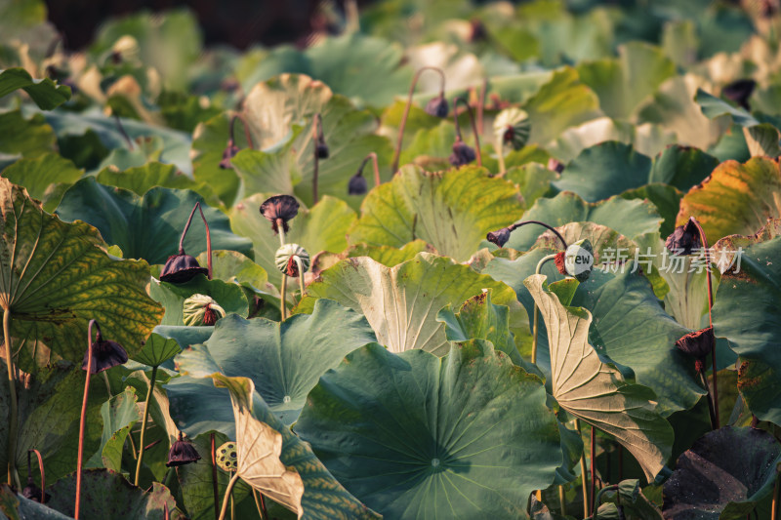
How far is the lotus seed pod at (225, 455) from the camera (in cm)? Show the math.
Endpoints: (227, 441), (227, 471)
True size ≈ 4.9 cm
Size in the image = 471 - 441 = 30 px
Focal length ≈ 4300 px
Distance from the camera = focal length * true size / size in the image = 4300 * 4.9 / 30 = 702.3 cm
